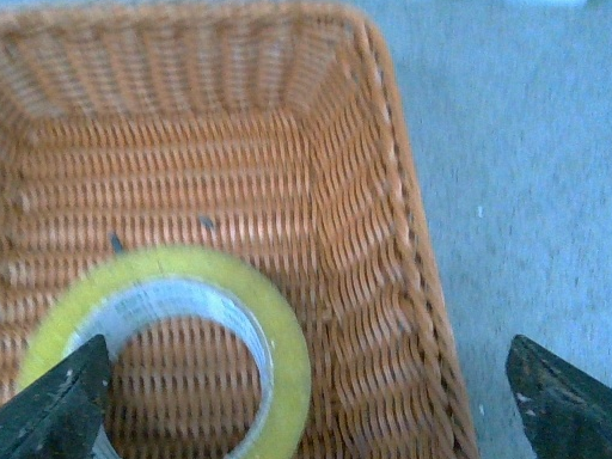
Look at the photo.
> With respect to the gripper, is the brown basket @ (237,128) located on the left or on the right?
Left
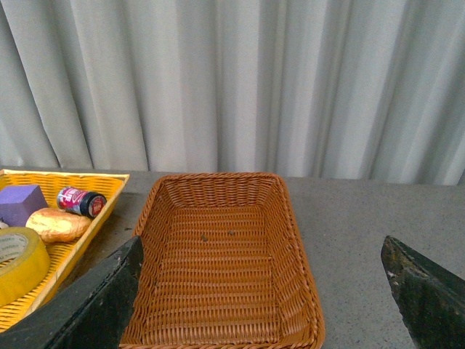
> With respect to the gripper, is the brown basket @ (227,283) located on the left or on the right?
Left
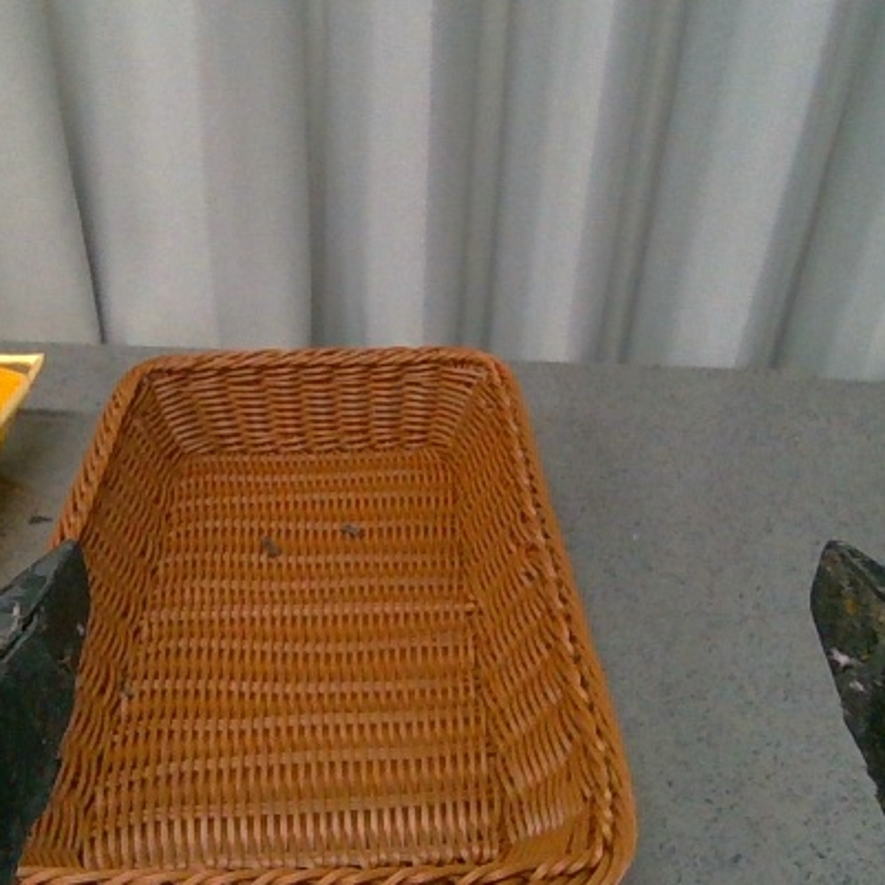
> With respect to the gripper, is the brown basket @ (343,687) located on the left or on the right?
Left
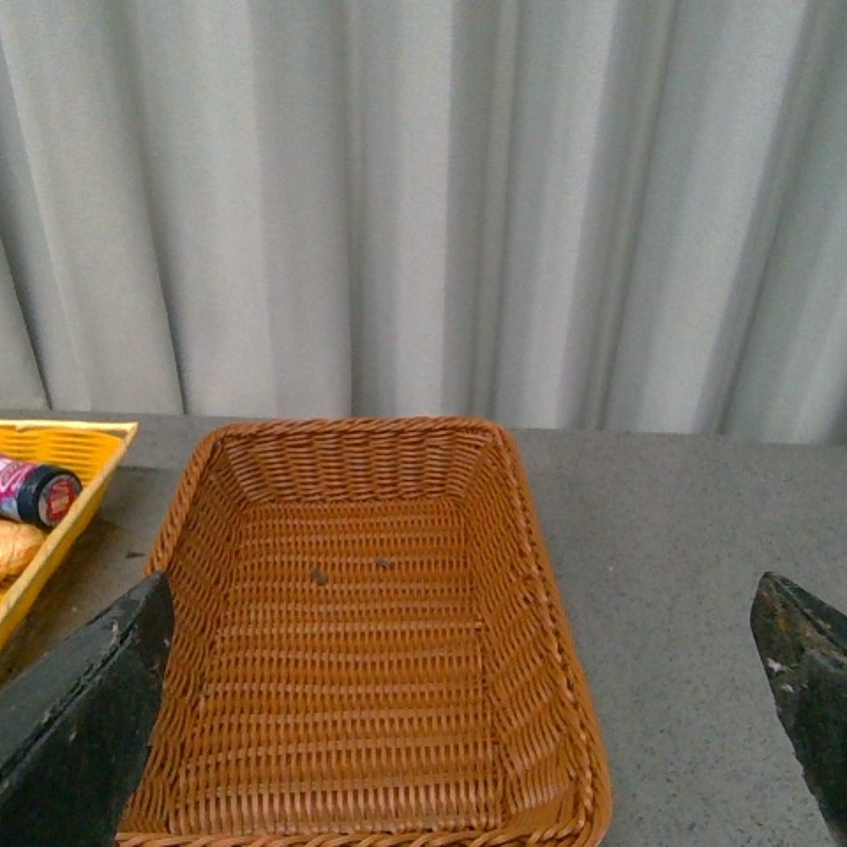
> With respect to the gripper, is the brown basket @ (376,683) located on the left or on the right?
Left
